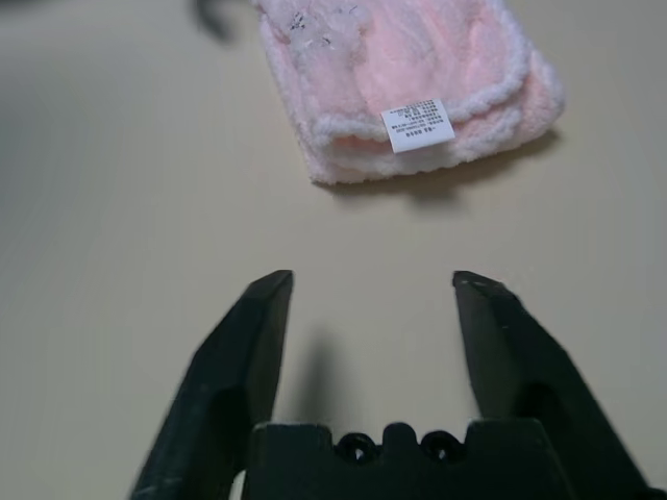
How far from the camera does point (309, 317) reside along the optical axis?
0.16 m

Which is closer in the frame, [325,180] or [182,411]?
[182,411]

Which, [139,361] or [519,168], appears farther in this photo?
[519,168]

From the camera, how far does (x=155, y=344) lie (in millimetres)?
151

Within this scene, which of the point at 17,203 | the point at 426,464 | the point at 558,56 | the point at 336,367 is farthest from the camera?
the point at 558,56

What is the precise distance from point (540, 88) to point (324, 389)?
174mm

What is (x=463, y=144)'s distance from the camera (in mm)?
187

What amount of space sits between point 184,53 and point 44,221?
145 mm

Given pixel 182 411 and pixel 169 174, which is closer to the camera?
pixel 182 411

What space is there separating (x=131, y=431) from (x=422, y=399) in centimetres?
9.7

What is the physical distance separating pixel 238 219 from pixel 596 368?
153 mm

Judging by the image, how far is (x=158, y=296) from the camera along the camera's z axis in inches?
6.40

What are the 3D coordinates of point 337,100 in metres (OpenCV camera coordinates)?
(0.004, -0.068, 0.184)

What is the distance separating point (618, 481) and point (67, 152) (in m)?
0.25

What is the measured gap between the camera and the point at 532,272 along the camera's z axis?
0.554 ft

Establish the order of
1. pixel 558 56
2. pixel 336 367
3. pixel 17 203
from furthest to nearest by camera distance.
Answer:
pixel 558 56 → pixel 17 203 → pixel 336 367

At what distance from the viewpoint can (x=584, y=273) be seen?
169mm

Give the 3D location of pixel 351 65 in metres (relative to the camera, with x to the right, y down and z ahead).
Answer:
(0.011, -0.090, 0.197)

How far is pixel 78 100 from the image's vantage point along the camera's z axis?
0.775 ft

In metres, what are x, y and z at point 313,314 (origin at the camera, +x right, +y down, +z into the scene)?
(-0.006, 0.024, 0.158)

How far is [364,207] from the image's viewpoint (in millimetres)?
189

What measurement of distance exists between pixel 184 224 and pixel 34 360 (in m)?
0.08

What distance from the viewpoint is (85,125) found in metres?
0.22
